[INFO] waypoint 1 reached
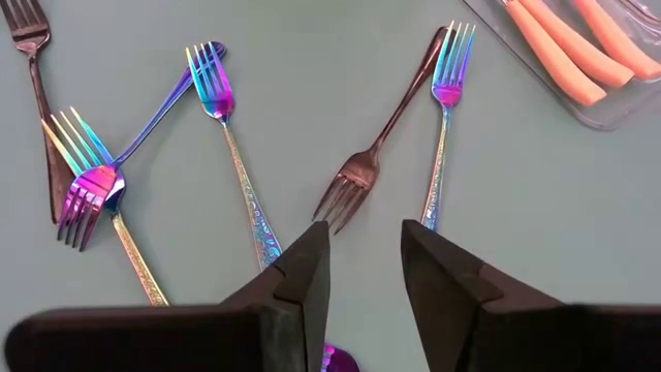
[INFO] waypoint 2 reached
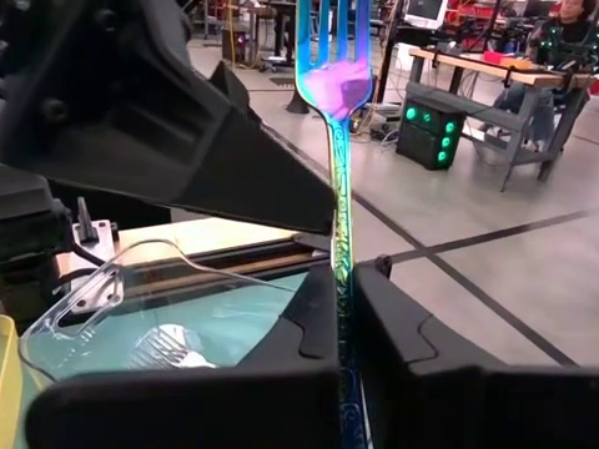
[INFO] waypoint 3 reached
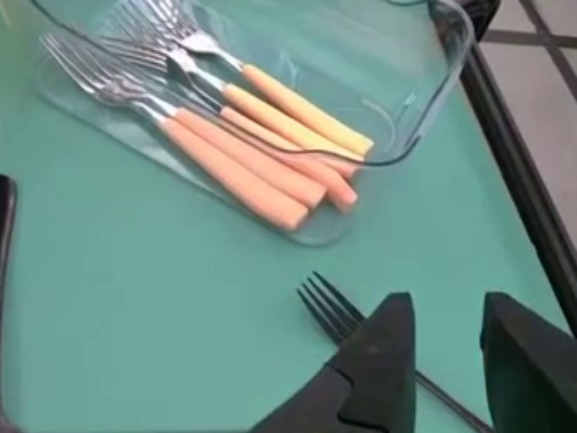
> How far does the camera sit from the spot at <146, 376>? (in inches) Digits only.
12
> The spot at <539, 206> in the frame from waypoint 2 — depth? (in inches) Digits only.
113
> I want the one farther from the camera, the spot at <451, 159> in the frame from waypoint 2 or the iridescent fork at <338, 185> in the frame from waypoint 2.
spot at <451, 159> in the frame from waypoint 2
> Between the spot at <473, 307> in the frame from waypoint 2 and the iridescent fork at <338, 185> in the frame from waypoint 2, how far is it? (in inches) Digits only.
76
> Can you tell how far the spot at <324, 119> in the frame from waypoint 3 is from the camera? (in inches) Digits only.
16
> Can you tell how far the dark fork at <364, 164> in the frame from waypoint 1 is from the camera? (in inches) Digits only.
9
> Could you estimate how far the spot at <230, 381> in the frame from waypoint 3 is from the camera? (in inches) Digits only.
12
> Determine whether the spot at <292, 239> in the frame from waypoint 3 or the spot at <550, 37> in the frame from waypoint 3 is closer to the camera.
spot at <292, 239> in the frame from waypoint 3
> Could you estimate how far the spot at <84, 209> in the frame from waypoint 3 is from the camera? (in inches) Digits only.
14
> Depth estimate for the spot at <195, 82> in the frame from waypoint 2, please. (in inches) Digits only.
4
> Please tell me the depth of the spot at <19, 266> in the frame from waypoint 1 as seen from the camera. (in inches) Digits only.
8
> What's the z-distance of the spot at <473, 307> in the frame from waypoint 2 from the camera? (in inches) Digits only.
72
